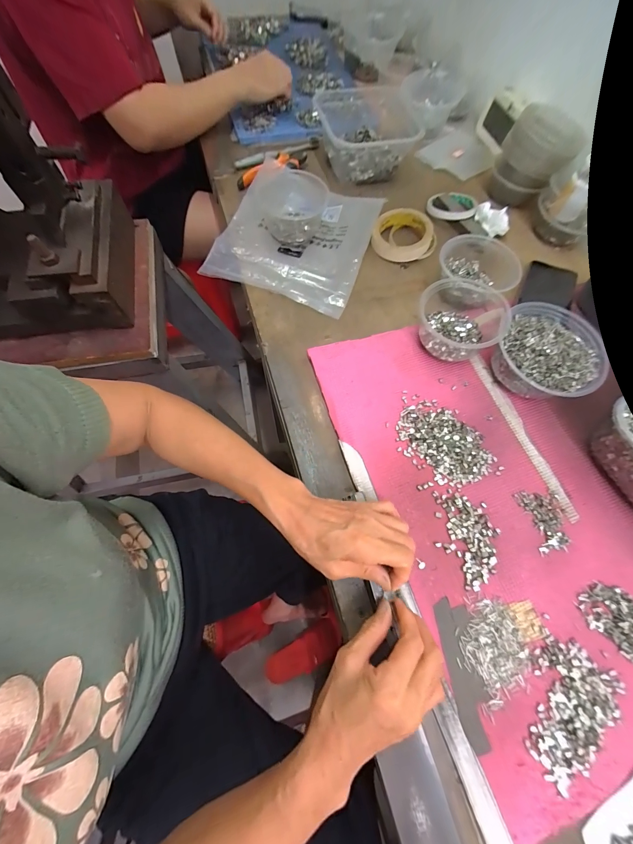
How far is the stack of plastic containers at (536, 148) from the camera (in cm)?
54.7
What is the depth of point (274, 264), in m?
0.485
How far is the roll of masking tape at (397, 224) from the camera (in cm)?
52.0
